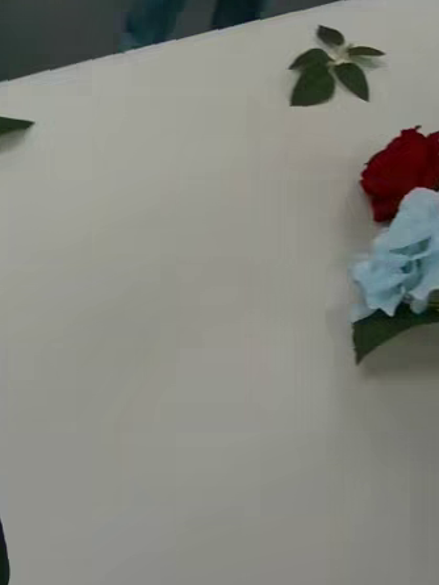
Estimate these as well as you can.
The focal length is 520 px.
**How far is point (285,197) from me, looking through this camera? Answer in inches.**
18.8 inches.

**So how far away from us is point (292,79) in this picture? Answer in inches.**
22.2 inches.

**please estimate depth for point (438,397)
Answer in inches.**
16.0 inches.

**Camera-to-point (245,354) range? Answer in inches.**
15.6 inches.

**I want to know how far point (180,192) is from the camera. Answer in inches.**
18.1 inches.

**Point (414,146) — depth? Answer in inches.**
18.1 inches.

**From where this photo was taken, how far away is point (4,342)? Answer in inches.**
14.5 inches.

